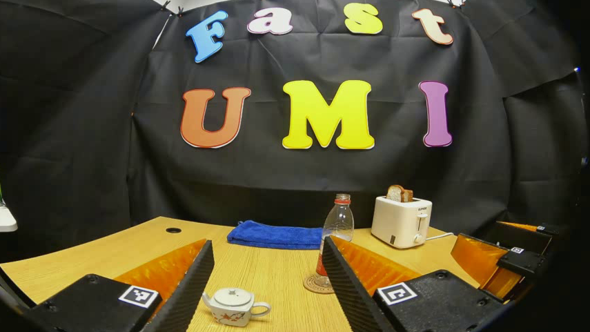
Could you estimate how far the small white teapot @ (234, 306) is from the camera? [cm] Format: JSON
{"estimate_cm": 21.3}
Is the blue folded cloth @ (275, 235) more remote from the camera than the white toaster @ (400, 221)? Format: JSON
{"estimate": true}
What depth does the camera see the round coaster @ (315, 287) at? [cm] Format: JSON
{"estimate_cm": 36.7}
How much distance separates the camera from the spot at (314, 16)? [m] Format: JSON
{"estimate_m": 0.776}
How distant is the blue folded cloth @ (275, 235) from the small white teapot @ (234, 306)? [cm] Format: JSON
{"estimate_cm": 42.4}
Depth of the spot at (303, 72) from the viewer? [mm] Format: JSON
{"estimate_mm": 771}
